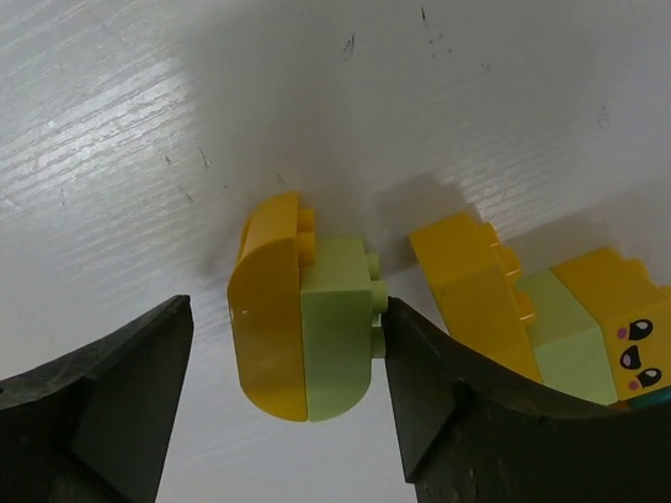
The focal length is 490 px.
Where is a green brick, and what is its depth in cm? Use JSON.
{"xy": [565, 335], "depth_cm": 13.2}
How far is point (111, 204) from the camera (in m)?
0.15
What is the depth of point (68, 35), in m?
0.12
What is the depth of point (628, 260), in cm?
14.7
